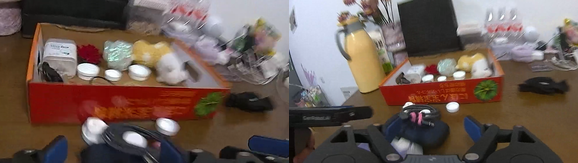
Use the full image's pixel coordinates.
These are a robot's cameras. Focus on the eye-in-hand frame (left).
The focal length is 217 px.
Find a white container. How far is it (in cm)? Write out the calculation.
Pixel: (60, 55)
Endpoints: (42, 55), (77, 60)
Apparent size = √((77 − 42)² + (60 − 55)²) = 35 px
Actual size ≈ 6.3 cm
Distance from the camera = focal length × actual size ÷ apparent size = 217 × 6.3 ÷ 35 = 39.1 cm
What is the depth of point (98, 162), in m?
0.22
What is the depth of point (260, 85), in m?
0.59
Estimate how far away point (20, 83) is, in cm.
35.2
